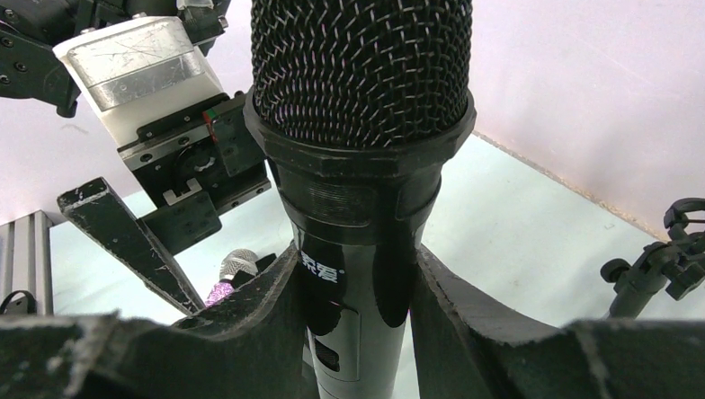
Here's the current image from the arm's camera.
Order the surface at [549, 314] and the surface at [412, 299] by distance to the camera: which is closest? surface at [412, 299]
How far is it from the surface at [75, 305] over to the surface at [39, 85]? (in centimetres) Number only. 40.7
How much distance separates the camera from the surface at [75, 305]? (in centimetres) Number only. 51.9
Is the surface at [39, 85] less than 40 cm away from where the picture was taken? yep
